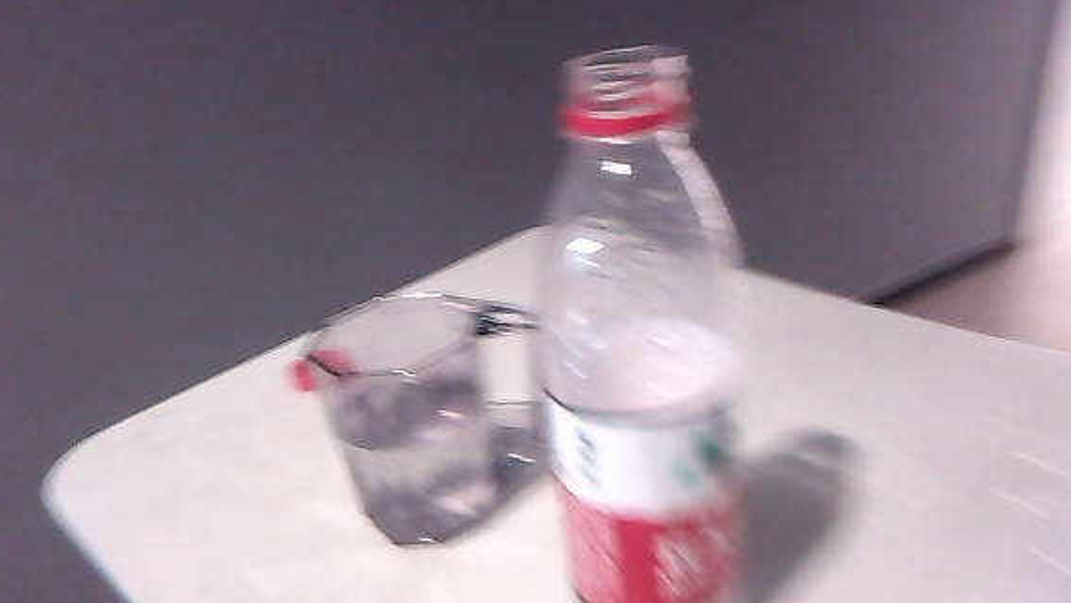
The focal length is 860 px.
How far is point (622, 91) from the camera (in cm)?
24.6
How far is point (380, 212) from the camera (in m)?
1.33
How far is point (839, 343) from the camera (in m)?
0.54
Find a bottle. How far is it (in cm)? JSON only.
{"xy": [639, 352], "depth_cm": 26.2}
